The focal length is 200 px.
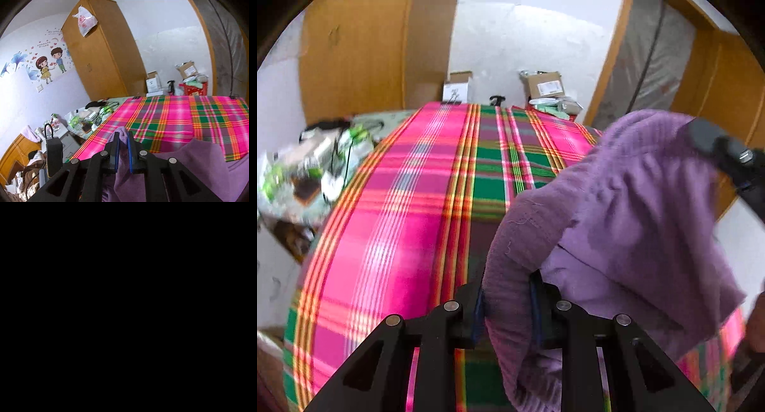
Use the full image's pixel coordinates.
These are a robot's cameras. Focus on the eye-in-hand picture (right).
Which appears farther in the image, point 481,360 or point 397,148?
point 397,148

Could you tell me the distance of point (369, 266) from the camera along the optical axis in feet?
0.47

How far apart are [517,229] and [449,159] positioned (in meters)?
0.22

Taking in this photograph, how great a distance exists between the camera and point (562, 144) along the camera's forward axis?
1.233 ft

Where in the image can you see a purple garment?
(632,221)

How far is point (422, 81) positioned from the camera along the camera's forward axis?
0.72 meters

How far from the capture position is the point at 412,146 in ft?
0.91

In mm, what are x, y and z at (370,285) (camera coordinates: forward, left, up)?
(134, 124, -61)

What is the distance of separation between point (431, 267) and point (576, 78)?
1322mm

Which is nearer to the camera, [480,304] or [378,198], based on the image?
[480,304]

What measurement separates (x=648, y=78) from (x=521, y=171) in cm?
173.6

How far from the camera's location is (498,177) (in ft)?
0.85

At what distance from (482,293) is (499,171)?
206mm

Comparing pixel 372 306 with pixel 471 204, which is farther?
pixel 471 204

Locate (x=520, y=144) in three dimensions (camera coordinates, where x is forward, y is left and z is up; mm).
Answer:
(340, -20, 133)

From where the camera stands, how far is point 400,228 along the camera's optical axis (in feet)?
0.59

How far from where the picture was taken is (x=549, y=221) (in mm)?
92

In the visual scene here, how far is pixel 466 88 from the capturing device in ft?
3.16
